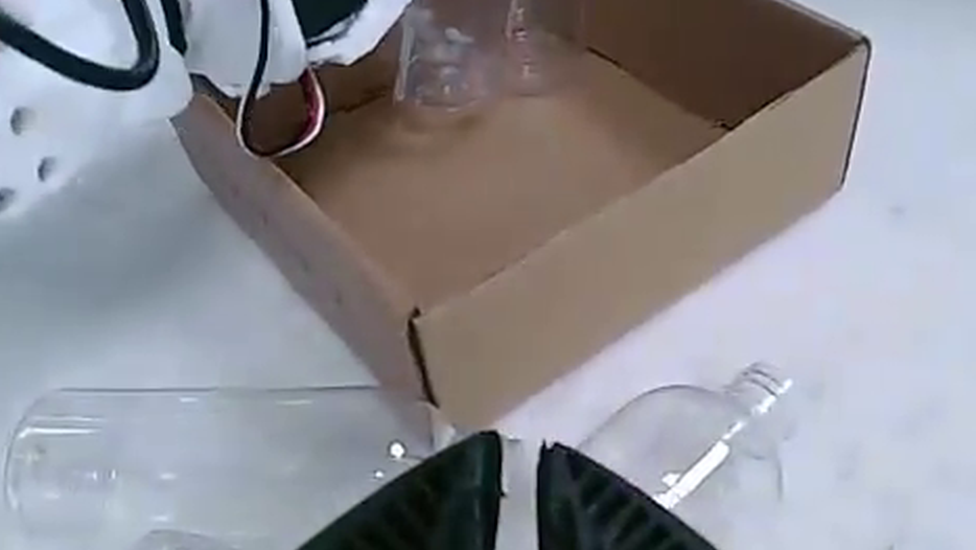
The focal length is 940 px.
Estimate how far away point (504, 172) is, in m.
0.325
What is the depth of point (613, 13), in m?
0.337
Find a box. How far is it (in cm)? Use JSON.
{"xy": [477, 256], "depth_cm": 29.9}
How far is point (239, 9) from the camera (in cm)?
19.7
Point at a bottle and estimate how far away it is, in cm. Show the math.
Pixel: (696, 446)
Edges: (651, 391), (780, 481)
Apparent size = √((780 − 651)² + (481 − 391)²) = 157 px
Physical size ≈ 4.1 cm
Distance from the camera = focal length × physical size ÷ apparent size = 940 × 4.1 ÷ 157 = 24.5 cm
